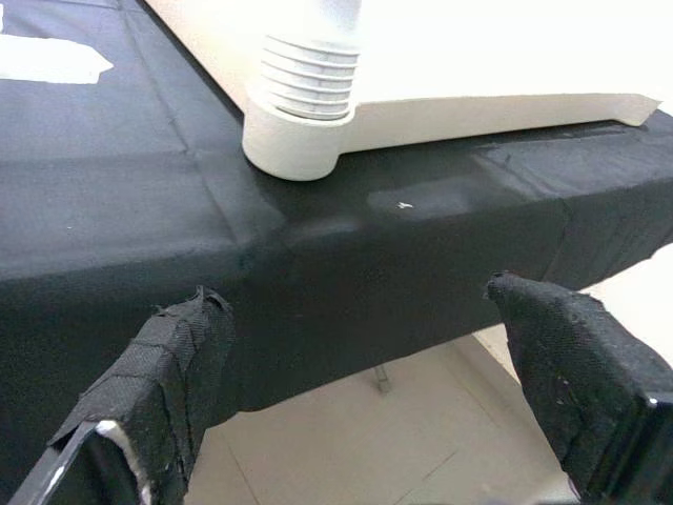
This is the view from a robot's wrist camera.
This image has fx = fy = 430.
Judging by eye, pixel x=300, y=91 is 21 cm from the camera.
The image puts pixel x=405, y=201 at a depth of 25 cm.
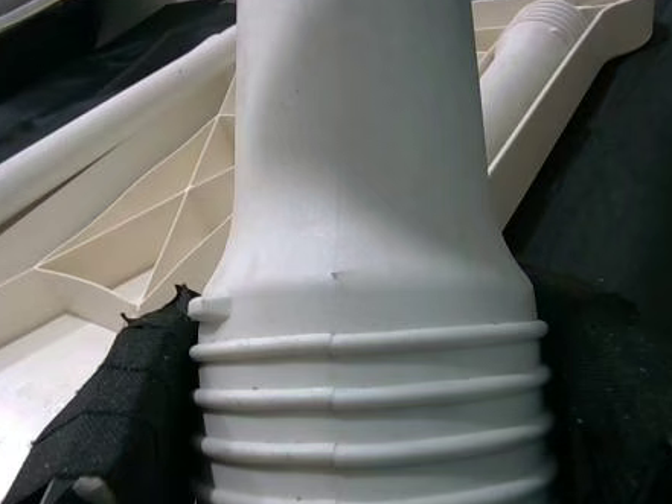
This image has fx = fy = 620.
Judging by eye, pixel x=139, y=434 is 7 cm from the camera.
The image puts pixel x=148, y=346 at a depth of 8 cm.
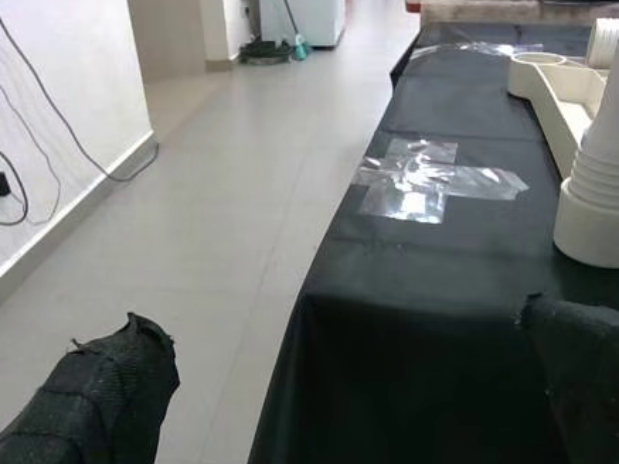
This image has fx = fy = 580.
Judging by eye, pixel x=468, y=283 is 30 cm from the camera.
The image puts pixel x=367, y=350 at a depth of 28 cm.
